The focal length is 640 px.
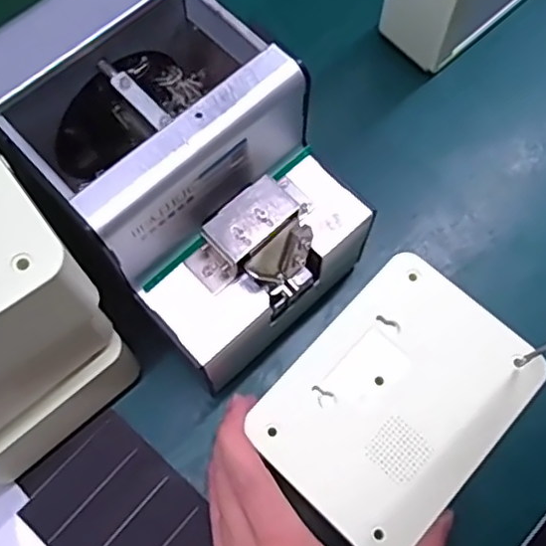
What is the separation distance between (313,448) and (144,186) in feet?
0.516

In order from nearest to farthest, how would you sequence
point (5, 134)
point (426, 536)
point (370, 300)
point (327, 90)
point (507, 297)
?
point (5, 134) → point (426, 536) → point (370, 300) → point (507, 297) → point (327, 90)

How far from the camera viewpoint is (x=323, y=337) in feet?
1.144

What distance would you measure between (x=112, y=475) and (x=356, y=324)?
166 mm

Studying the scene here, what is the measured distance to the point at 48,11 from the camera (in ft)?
1.008

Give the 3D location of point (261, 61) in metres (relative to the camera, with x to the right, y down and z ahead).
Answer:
(-0.006, -0.099, 0.295)

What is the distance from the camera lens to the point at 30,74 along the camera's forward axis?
0.298 meters

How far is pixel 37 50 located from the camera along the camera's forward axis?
301 millimetres

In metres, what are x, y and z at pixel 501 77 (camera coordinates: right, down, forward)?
(0.172, -0.147, 0.478)

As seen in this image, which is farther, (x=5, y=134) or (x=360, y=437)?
(x=360, y=437)

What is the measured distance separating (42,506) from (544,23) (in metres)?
0.491

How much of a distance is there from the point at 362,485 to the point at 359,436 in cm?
2.4

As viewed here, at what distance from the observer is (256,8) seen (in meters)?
0.496

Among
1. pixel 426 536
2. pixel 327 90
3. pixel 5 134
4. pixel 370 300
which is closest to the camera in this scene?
pixel 5 134

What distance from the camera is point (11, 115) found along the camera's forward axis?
0.295 metres

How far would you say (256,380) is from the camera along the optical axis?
384mm

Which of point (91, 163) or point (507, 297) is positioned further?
point (507, 297)

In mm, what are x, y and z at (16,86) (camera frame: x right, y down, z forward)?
(-120, -88, 295)

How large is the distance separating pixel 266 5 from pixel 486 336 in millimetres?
312

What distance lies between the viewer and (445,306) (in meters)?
0.351

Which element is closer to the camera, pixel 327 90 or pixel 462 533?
pixel 462 533

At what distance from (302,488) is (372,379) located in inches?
2.61

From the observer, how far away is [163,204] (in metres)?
0.287
